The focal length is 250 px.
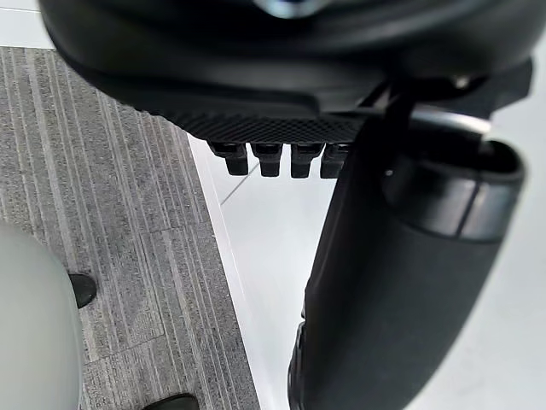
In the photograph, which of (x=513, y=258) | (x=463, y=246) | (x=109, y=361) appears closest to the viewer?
(x=463, y=246)

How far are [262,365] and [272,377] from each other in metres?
0.040

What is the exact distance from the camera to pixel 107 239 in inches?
19.90

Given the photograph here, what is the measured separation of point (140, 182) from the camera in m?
0.556

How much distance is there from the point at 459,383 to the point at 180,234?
0.538 metres

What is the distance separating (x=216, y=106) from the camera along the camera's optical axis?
57 mm

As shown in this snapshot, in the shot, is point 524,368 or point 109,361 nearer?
point 524,368

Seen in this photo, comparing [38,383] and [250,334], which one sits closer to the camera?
[38,383]

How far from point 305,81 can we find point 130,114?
0.664 m

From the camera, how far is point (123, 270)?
50.7cm

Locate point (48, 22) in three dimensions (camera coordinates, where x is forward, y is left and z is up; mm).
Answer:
(43, 42, 34)

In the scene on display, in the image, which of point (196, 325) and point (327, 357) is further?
point (196, 325)

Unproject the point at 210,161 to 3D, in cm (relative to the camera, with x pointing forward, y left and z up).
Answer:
(52.6, 15.5, 11.6)

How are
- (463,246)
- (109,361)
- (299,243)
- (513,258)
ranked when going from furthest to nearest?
(109,361)
(299,243)
(513,258)
(463,246)

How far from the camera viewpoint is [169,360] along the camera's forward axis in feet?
1.677

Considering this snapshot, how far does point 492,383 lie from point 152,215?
586 millimetres

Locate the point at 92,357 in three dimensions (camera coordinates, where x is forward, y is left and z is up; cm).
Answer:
(45.8, 34.9, -25.4)

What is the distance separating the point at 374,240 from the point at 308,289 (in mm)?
26

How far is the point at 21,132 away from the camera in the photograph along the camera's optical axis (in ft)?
1.557

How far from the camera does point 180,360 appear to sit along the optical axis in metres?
0.520

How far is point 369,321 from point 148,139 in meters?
0.655

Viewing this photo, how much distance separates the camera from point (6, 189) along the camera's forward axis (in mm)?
448

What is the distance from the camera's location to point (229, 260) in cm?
54.9
